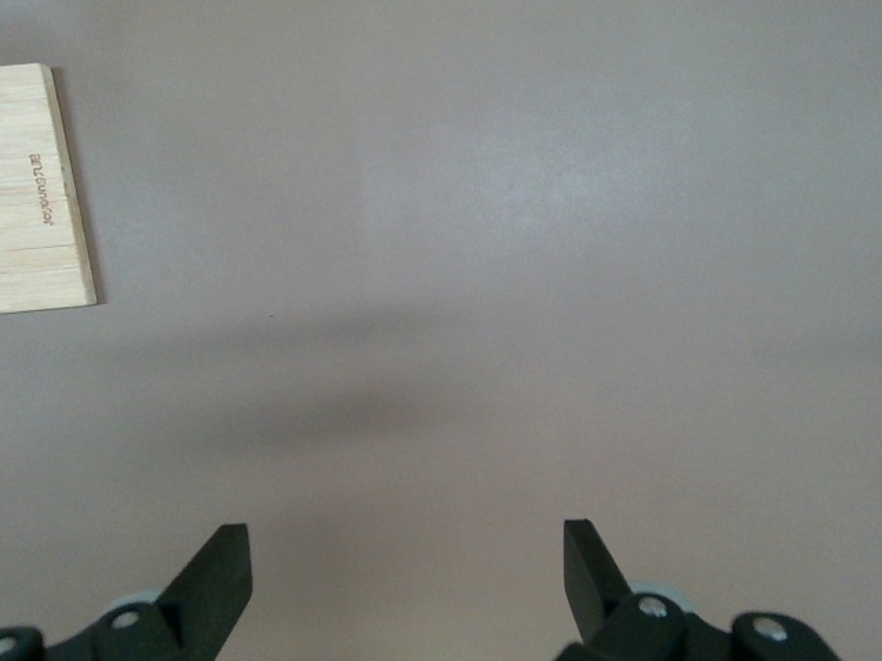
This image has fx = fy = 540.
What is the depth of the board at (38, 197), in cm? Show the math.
True size ≈ 23.2 cm
Endpoints: (26, 65), (48, 307)
Size in the image = √((48 − 26)² + (307 − 65)²) = 243 px
Distance from the camera = focal length × true size ÷ size in the image = 540 × 23.2 ÷ 243 = 51.6 cm
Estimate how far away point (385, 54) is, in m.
0.52
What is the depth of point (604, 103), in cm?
52.4
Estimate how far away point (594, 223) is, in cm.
54.5
